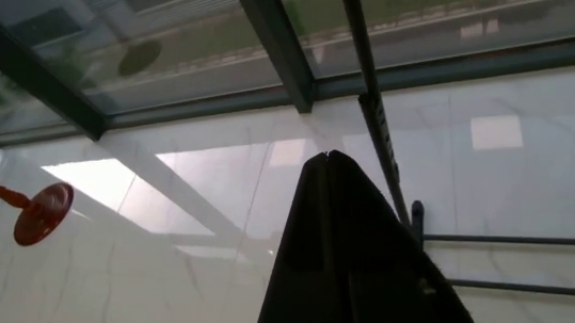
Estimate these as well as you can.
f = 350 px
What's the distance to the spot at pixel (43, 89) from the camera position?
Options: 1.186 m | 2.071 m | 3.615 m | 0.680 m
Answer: 2.071 m
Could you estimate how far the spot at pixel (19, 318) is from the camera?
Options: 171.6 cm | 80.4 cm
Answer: 171.6 cm
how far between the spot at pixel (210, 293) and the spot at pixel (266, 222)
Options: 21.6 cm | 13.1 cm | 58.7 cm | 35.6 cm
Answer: 35.6 cm
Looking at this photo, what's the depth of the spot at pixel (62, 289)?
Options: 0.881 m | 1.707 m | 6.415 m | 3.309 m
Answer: 1.707 m
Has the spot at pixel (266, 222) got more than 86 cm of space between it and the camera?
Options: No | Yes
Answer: Yes
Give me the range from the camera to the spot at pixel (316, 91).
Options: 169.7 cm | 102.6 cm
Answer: 169.7 cm
